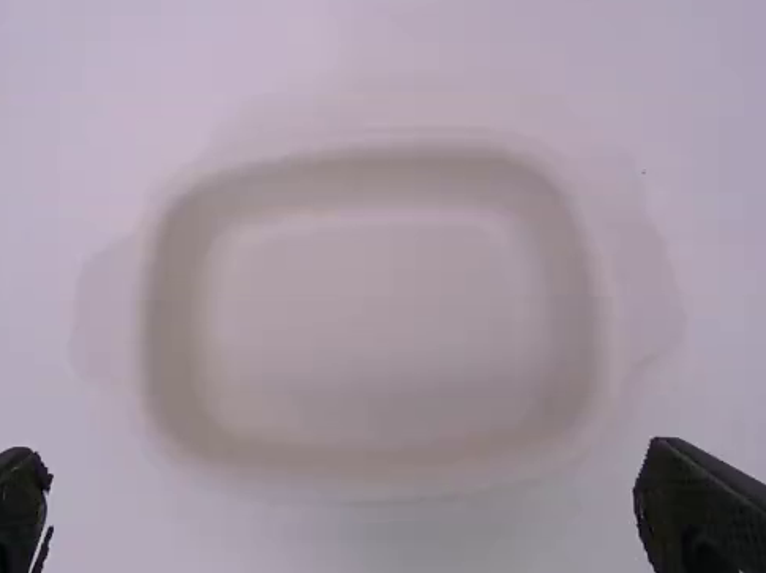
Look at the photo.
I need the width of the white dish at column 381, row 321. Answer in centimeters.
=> About 18.4 cm, judging by the image.
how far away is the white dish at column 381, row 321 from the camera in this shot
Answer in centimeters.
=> It's roughly 27.7 cm from the lens.
